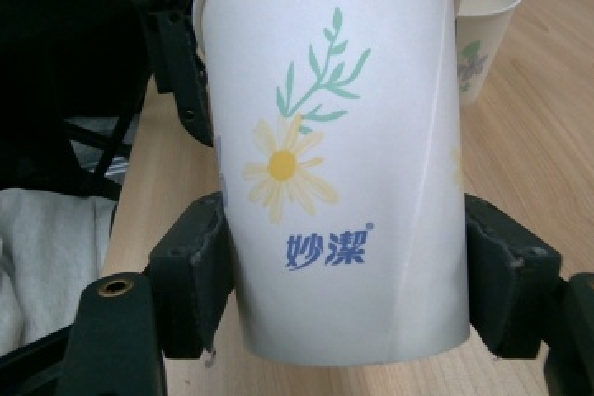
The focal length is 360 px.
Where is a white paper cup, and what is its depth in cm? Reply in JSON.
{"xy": [334, 94], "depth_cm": 6.7}
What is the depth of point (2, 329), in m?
0.20
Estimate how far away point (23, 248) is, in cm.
24.4
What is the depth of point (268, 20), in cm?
6.7
